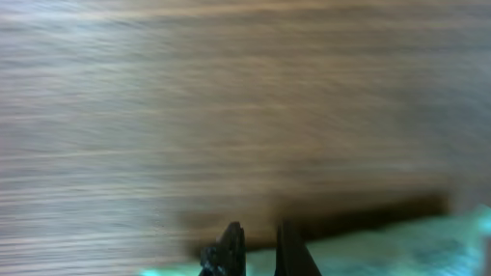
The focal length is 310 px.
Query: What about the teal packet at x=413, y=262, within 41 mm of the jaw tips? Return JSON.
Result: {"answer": false}
